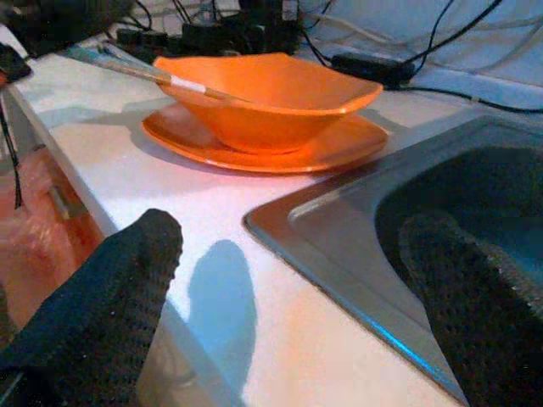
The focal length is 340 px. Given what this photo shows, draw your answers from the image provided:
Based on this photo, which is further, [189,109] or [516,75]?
[516,75]

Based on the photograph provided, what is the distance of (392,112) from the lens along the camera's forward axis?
1.487 ft

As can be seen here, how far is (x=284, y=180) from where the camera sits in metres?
0.277

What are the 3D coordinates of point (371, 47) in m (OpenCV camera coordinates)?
(0.180, -0.273, 0.615)

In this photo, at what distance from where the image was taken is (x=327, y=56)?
676mm

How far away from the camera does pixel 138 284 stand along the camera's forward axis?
7.1 cm

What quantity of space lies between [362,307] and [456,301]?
0.102 meters

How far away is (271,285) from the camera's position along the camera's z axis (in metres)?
0.185

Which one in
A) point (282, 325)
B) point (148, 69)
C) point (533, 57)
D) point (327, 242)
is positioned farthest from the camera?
point (533, 57)

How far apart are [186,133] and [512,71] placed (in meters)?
0.463

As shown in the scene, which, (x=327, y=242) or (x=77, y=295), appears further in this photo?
(x=327, y=242)

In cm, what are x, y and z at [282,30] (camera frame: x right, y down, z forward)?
(2.3, -33.7, 67.8)

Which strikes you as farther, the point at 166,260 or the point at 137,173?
the point at 137,173

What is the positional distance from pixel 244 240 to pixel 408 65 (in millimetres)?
477

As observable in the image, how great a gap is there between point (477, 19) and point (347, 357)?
1.509 ft

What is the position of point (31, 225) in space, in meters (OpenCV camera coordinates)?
(-0.287, 0.031, 0.407)

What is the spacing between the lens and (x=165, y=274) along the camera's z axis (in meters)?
0.086

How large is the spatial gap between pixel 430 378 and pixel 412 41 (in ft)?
1.812

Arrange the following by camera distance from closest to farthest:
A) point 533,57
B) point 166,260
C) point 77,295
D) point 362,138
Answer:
point 77,295 < point 166,260 < point 362,138 < point 533,57

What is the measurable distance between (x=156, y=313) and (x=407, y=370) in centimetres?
11.7

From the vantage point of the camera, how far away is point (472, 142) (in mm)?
389

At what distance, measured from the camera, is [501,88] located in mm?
487

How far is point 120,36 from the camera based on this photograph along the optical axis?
0.596m
